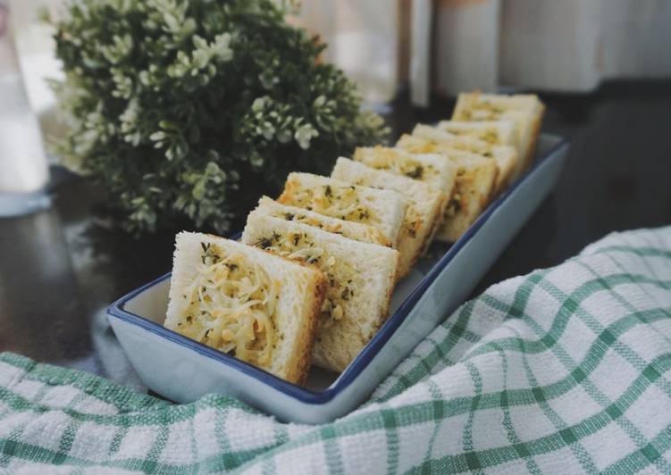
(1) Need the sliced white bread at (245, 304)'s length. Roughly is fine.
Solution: Roughly 7 cm.
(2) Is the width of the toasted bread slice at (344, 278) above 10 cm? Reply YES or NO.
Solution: NO.
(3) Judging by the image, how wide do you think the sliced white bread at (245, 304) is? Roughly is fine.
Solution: Roughly 5 cm.
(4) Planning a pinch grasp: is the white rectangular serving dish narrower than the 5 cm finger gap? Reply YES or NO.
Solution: NO.
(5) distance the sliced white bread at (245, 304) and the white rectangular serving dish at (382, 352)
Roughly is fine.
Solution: Roughly 7 cm.
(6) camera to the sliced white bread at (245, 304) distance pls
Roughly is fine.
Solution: Roughly 44 cm.
